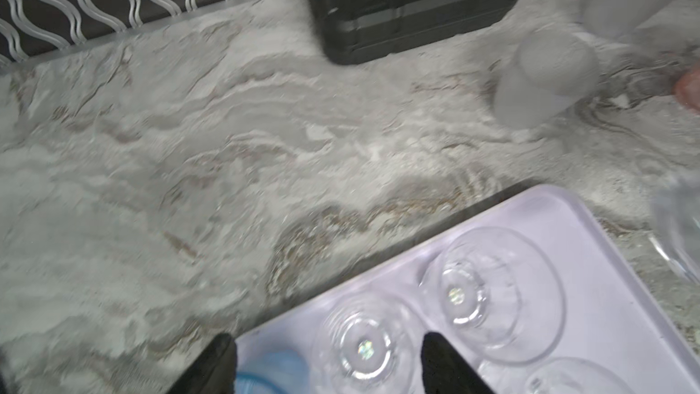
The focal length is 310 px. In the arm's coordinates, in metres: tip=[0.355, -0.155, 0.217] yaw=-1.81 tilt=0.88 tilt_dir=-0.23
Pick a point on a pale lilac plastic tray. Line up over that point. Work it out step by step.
Pale lilac plastic tray: pixel (619, 332)
Going straight down, the gripper lands at: (334, 330)
Error right in the picture ≈ 0.255 m
Error up in the picture ≈ -0.004 m
Picture right, in the arm's axes = (cos(yaw), sin(yaw)) = (cos(-1.81), sin(-1.81)) = (-0.237, -0.972)
Picture up, in the arm's axes = (-sin(yaw), cos(yaw)) = (0.972, -0.237)
Move = error right × picture right + error up × picture up = 0.255 × (-0.237, -0.972) + (-0.004) × (0.972, -0.237) = (-0.064, -0.247) m
Target = tip + move = (0.355, -0.155) + (-0.064, -0.247) = (0.291, -0.402) m
Distance to move = √((-0.064)² + (-0.247)²) = 0.255 m
Lined up to begin with (within 0.02 m)? 0.255 ≥ 0.02, so no
